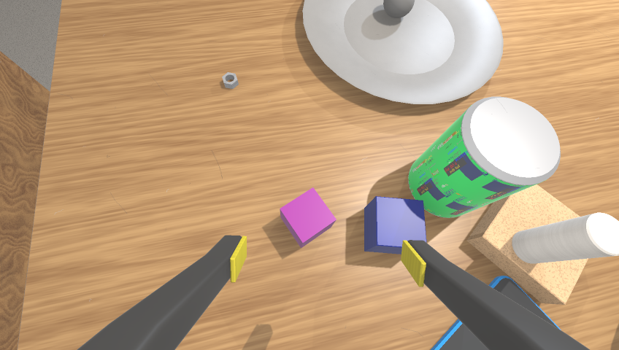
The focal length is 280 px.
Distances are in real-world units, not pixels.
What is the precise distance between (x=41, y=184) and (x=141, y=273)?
13.9cm

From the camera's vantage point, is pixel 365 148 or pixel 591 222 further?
pixel 365 148

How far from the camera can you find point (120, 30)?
35.7 centimetres

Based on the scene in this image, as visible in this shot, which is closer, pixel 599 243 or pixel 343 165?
pixel 599 243

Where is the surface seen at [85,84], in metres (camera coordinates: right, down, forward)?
(-0.256, -0.104, 0.325)

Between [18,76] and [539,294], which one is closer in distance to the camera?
[539,294]

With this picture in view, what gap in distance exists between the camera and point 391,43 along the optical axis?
0.375 m

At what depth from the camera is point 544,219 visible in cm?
27.4

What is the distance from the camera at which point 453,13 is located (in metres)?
0.399

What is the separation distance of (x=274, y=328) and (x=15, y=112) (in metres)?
0.583

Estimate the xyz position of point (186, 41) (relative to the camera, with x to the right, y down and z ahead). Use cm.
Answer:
(-15.5, -16.9, 35.8)

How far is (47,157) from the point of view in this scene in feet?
0.953

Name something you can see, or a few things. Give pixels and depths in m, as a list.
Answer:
- box (520, 219): 0.273 m
- nut (228, 77): 0.337 m
- block (393, 224): 0.245 m
- can (485, 157): 0.199 m
- ball (398, 7): 0.365 m
- cube (306, 217): 0.250 m

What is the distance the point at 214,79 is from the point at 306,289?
10.16 inches

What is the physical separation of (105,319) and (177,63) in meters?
0.278

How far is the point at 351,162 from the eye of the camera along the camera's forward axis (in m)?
0.312

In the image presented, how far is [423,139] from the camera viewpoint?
32.9 centimetres

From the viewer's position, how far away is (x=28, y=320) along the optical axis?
0.238 metres
